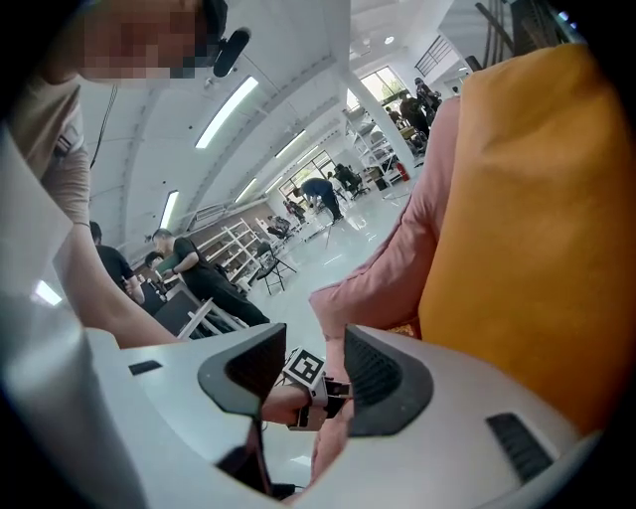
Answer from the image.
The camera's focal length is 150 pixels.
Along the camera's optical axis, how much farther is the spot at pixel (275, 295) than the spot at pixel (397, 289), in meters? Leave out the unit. 2.08
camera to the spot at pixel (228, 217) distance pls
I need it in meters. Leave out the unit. 4.34
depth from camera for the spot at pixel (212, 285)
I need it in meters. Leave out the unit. 1.27
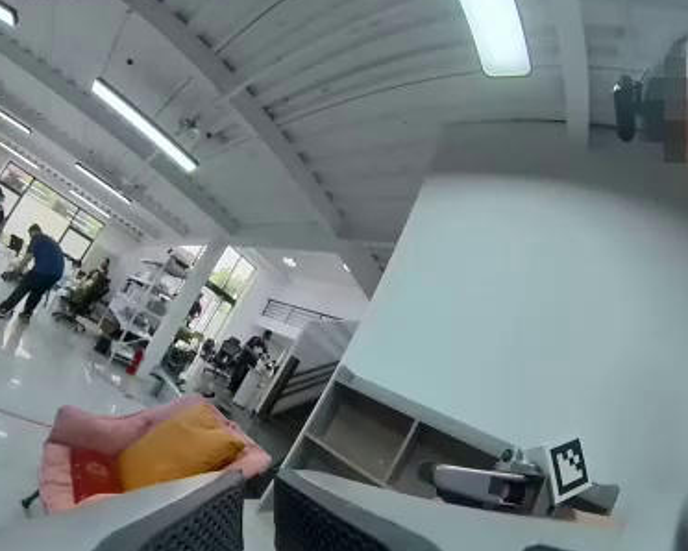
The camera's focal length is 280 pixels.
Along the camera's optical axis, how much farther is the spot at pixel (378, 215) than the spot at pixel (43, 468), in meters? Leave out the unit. 2.32
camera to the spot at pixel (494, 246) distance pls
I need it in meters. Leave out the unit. 1.11
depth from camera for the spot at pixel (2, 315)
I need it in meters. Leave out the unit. 1.82
